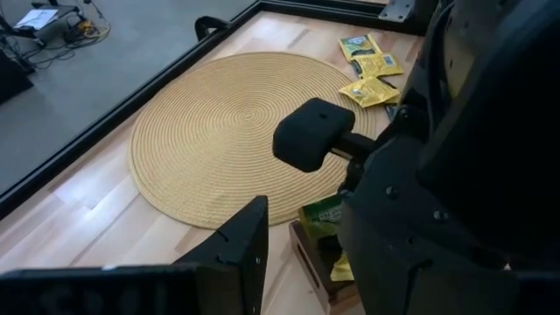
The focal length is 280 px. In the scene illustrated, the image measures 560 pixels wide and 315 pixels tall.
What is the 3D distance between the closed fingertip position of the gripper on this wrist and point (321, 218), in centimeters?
14.2

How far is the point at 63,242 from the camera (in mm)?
328

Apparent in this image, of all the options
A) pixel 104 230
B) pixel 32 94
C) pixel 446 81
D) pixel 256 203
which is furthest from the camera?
pixel 32 94

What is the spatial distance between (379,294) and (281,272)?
22.7 centimetres

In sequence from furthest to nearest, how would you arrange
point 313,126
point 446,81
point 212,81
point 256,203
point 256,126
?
point 212,81 > point 256,126 > point 313,126 > point 446,81 > point 256,203

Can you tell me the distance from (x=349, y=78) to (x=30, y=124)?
91.99 inches

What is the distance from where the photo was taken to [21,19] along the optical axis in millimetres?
2573

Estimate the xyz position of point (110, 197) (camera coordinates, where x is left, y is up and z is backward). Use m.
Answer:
(0.223, -0.048, -0.365)

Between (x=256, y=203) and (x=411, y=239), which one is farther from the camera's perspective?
(x=256, y=203)

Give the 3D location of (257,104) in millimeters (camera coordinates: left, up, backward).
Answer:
(40, 89, -454)

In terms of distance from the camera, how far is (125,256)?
312 mm

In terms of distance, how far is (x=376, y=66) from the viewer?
0.483 meters

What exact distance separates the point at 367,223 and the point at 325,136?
105mm

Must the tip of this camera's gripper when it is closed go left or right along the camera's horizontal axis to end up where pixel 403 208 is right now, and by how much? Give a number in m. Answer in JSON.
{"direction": "right", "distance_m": 0.040}

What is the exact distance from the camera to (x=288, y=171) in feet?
1.198

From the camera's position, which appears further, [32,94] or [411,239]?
[32,94]

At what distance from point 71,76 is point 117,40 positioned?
1.823 feet

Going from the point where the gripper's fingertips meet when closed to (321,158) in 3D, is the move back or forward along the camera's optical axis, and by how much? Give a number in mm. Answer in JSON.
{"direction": "forward", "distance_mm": 73}

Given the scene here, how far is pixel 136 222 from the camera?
33.8 cm

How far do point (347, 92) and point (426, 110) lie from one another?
31.6 centimetres

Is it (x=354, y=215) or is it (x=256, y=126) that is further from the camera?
(x=256, y=126)

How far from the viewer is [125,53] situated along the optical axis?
2.411 meters

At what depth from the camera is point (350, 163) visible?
0.189 metres

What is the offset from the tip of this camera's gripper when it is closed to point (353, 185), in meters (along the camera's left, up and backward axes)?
(-0.037, 0.002, -0.076)

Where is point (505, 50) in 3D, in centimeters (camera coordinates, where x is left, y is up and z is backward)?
(-4.1, 2.0, -5.1)

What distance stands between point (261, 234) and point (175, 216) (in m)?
0.284

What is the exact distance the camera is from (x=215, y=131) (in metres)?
0.423
